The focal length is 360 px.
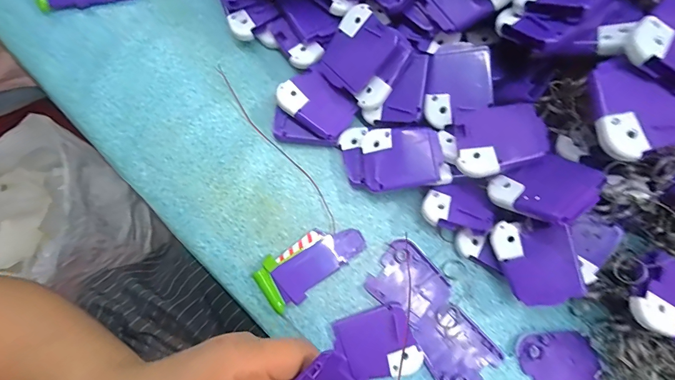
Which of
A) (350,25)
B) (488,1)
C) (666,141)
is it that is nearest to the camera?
(666,141)

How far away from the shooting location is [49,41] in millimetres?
343

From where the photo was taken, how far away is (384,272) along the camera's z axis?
0.971 feet

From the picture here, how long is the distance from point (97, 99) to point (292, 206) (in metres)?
0.206

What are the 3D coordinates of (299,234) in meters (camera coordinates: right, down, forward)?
(-0.032, 0.038, 0.307)

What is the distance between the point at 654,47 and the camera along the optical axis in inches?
8.20

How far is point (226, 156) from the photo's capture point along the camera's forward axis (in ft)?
1.051

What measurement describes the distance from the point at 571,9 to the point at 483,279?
0.201 meters

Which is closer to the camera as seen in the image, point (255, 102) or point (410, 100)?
point (410, 100)

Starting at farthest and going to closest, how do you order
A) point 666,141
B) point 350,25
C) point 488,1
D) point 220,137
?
point 220,137 → point 350,25 → point 488,1 → point 666,141

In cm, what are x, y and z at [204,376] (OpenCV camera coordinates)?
(-6.5, 9.1, 17.8)

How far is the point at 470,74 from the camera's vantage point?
28.5 cm

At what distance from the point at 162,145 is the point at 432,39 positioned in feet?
0.820

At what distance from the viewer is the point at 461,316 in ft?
0.953

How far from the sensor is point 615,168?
25.6 centimetres

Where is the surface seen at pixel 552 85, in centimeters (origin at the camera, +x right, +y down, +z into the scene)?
(16.0, -7.7, 27.0)

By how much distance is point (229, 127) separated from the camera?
326mm

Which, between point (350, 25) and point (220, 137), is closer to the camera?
point (350, 25)

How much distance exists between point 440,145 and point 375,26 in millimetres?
108

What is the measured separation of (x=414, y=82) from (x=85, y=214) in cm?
60.2

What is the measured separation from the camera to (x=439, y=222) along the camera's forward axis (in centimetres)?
28.3

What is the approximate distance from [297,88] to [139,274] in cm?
27.3

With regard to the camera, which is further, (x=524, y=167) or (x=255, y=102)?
(x=255, y=102)
